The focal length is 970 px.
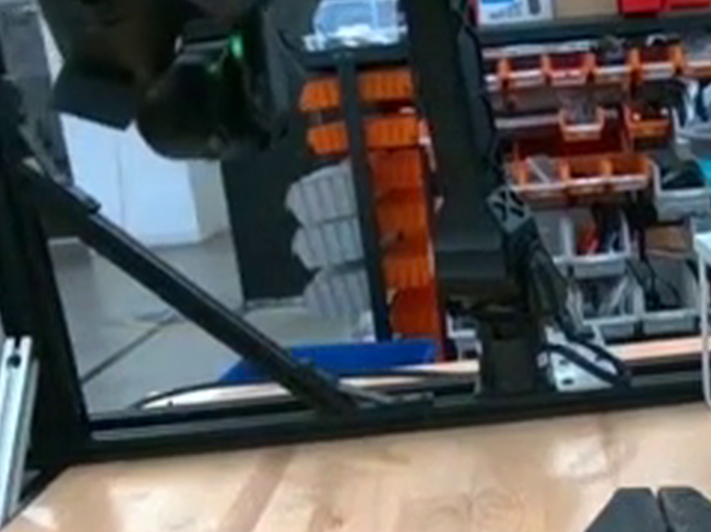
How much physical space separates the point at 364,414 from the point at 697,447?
0.26m

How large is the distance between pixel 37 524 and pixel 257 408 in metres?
0.19

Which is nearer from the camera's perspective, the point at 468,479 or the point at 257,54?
the point at 257,54

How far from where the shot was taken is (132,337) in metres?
4.23

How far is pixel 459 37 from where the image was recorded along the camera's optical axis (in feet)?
2.24

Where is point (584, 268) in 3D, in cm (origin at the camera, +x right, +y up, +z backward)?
(54.5, -0.5, -224.9)

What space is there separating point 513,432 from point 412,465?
3.36 inches

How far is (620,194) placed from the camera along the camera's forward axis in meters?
2.24

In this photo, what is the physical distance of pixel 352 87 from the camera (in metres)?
2.68

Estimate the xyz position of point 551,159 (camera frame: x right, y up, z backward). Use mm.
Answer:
(478, 260, -2326)

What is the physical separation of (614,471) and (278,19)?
1.148 feet

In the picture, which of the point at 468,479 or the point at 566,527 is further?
the point at 468,479

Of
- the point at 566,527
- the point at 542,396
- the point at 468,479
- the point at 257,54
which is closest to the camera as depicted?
the point at 257,54

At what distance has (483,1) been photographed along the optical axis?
230.5 centimetres

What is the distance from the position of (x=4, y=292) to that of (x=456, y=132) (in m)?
0.36

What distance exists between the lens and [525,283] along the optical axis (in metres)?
0.74

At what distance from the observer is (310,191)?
2.80m

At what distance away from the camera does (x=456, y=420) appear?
29.68 inches

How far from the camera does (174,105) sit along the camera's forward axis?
0.49 meters

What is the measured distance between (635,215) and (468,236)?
164.8 cm

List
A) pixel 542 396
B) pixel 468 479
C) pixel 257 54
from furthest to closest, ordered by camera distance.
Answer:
1. pixel 542 396
2. pixel 468 479
3. pixel 257 54

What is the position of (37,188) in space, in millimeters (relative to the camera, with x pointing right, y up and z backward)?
(-224, 53, -769)

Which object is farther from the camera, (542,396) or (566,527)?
(542,396)
